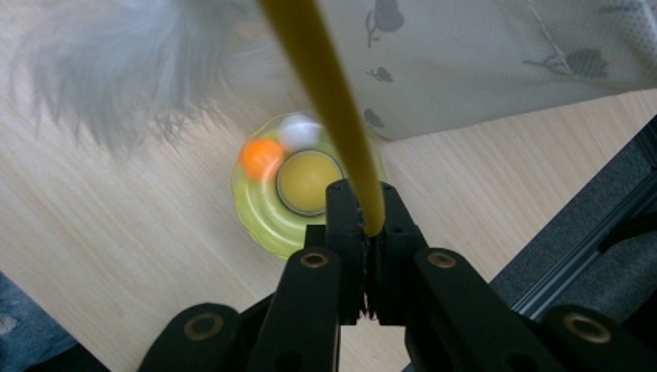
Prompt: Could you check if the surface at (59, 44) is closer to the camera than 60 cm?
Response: yes

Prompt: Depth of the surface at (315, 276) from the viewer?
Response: 6.8 cm

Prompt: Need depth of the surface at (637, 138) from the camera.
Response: 110.9 cm

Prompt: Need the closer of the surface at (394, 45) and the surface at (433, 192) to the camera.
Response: the surface at (394, 45)

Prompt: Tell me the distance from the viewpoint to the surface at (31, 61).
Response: 22.5 cm

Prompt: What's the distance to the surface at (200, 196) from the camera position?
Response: 25.0 cm

